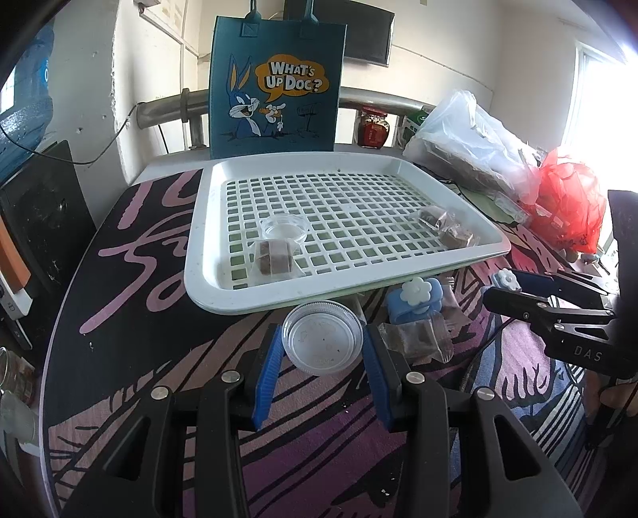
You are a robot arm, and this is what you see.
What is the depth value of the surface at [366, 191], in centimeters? Approximately 30.6 centimeters.
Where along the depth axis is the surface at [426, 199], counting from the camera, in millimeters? Approximately 318 millimeters.
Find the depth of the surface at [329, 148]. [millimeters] Approximately 468 millimeters.
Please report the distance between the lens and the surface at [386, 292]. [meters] Approximately 0.192 meters.
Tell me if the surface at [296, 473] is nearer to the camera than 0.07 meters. Nope.
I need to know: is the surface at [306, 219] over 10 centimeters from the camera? Yep.
